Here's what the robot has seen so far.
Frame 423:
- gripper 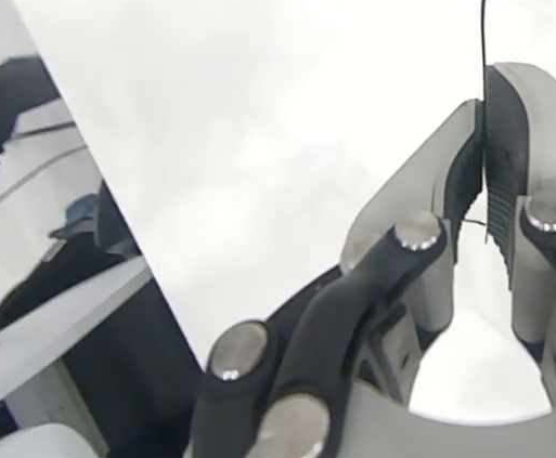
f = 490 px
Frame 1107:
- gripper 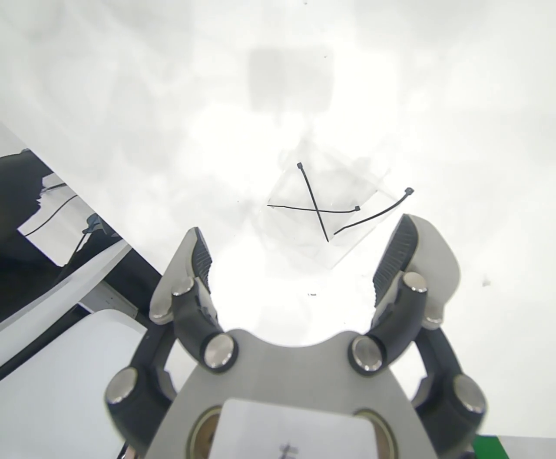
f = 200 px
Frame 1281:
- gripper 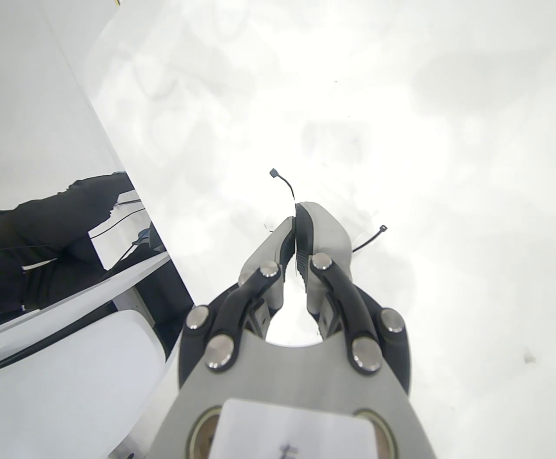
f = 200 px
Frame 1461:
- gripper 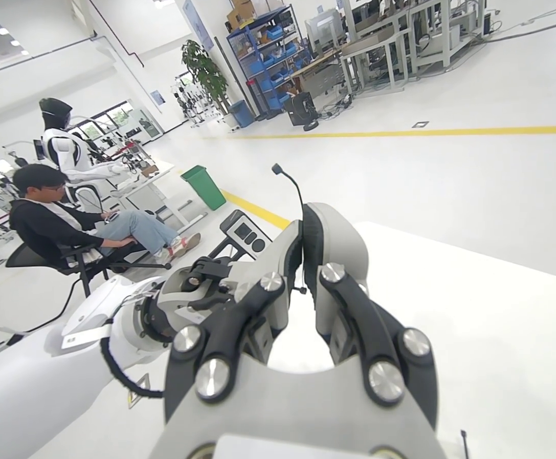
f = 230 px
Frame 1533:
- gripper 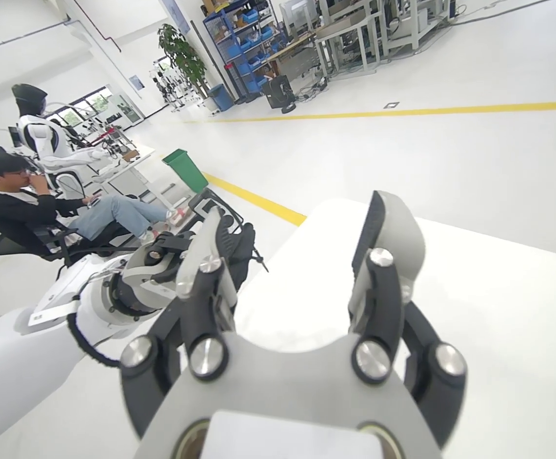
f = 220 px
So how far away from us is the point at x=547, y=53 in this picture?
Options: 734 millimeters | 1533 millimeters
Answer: 1533 millimeters
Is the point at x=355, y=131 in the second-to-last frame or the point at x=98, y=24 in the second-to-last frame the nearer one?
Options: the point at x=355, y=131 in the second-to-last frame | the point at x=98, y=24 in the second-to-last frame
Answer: the point at x=355, y=131 in the second-to-last frame
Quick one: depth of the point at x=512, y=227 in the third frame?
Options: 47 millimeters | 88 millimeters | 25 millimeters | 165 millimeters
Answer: 165 millimeters
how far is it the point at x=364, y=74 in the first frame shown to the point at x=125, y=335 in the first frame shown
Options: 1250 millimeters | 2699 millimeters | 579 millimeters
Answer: 579 millimeters
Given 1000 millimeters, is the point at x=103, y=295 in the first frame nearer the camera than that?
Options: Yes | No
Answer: Yes
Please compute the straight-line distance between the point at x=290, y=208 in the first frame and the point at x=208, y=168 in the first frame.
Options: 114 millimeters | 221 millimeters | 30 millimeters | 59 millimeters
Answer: 59 millimeters
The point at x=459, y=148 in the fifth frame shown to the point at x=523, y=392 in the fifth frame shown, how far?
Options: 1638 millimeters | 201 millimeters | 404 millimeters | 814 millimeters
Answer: 1638 millimeters
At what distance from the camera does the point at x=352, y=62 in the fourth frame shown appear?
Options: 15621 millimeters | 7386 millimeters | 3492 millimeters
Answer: 3492 millimeters
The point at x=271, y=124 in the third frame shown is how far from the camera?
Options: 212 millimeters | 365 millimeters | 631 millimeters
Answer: 212 millimeters
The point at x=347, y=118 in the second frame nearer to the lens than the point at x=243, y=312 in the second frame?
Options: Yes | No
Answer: Yes
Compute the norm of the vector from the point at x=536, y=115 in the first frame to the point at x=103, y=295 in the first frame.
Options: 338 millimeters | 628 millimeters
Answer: 628 millimeters
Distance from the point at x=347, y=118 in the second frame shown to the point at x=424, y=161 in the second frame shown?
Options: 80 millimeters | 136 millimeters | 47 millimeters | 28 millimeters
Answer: 80 millimeters
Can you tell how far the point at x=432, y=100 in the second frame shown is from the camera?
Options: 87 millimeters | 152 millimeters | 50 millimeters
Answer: 152 millimeters
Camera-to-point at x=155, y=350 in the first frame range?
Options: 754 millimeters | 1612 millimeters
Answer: 754 millimeters
